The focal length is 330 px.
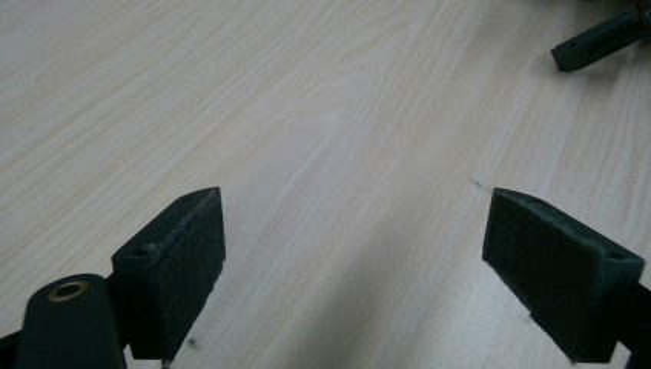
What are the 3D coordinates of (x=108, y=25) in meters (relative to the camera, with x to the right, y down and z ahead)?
(-0.168, -0.123, 0.255)

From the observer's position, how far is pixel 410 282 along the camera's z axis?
0.159 metres

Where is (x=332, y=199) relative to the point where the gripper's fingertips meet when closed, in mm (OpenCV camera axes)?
(-6, 0, 67)

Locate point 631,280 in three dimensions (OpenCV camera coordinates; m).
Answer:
(0.058, 0.018, 0.062)

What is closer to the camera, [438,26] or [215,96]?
[215,96]

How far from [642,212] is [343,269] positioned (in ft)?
0.538

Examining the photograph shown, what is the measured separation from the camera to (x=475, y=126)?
0.206m

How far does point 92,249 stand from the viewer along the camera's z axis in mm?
166

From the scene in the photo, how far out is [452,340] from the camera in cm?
14.7

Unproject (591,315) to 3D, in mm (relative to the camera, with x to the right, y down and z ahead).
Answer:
(53, 26, 65)

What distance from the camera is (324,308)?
0.153 metres

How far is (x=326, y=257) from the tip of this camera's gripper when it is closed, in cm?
6.0

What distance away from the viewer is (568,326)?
2.75 inches

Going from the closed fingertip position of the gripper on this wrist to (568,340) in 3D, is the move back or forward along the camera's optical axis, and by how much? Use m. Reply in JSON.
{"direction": "back", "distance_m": 0.043}

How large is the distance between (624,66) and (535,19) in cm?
7.1

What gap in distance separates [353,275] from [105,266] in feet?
0.400

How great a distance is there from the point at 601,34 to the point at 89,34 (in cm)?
35.2

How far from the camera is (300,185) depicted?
185mm

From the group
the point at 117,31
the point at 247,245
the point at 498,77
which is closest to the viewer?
the point at 247,245

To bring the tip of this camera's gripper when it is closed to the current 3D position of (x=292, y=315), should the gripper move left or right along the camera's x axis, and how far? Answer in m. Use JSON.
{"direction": "left", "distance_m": 0.025}

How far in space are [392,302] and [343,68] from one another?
0.156 meters

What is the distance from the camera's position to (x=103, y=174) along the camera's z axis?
7.40 inches

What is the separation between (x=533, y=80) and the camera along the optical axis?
22.6cm

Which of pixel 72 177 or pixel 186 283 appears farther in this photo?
pixel 72 177

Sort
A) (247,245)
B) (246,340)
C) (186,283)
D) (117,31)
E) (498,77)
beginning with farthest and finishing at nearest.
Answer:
1. (117,31)
2. (498,77)
3. (247,245)
4. (246,340)
5. (186,283)

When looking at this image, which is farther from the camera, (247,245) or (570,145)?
(570,145)

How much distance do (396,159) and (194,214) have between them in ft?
0.451
